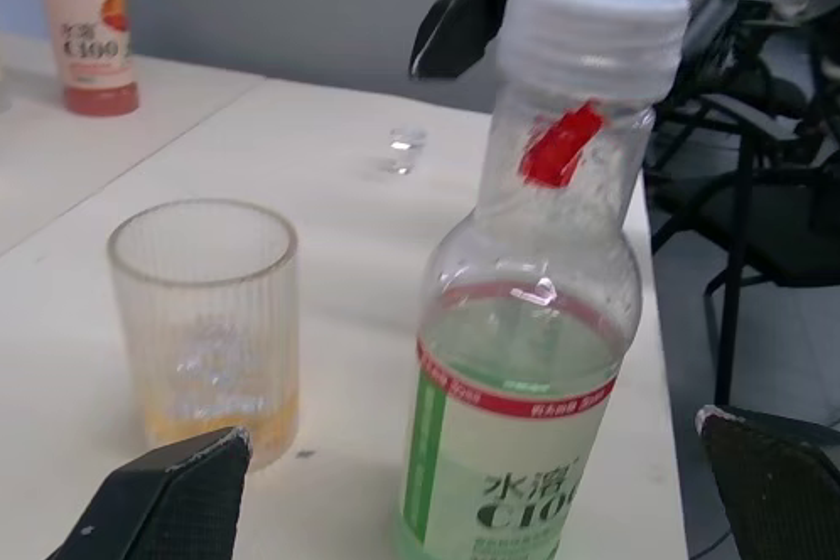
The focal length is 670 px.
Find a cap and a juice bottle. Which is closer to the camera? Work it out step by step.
Cap: at (581, 32), depth ~ 13.6 cm
Juice bottle: at (86, 2), depth ~ 52.7 cm
Depths: 13.6 < 52.7
Closer to the camera: cap
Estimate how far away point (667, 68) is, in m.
0.145
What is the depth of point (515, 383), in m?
0.180
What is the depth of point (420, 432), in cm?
20.5
